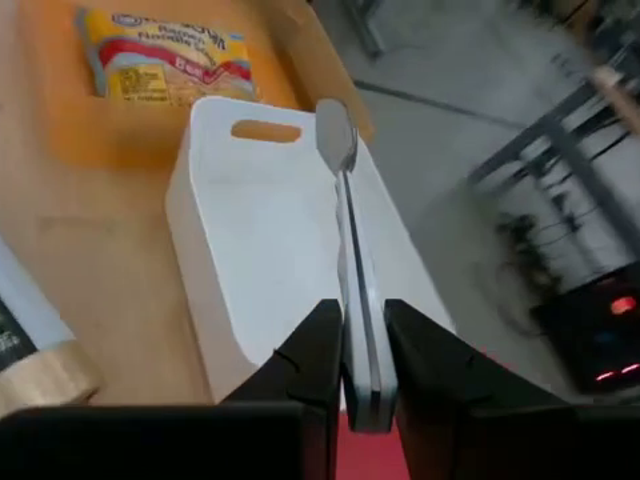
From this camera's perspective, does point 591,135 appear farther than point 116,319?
Yes

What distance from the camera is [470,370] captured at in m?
0.068

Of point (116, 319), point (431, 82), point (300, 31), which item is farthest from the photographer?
point (431, 82)

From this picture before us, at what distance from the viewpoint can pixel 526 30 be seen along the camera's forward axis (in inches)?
213.52

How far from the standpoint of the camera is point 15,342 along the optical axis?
0.531 ft

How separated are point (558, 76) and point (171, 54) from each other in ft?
19.144

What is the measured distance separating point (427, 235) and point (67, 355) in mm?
1954

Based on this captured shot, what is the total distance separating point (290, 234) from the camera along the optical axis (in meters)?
0.348

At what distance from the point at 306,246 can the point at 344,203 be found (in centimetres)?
22.7

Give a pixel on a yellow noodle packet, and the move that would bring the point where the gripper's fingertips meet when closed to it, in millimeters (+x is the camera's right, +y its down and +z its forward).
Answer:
[162,60], offset (-123, -147, 196)

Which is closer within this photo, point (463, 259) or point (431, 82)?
point (463, 259)

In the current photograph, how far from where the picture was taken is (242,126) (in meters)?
0.295

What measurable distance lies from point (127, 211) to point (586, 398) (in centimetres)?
236.8

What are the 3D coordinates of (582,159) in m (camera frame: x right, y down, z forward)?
(1.327, -0.408, 2.178)

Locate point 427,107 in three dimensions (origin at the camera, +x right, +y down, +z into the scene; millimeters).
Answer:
(691, -855, 2787)

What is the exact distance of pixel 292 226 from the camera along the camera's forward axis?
0.354m

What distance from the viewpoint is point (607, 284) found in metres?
1.988

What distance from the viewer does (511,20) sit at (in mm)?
5423
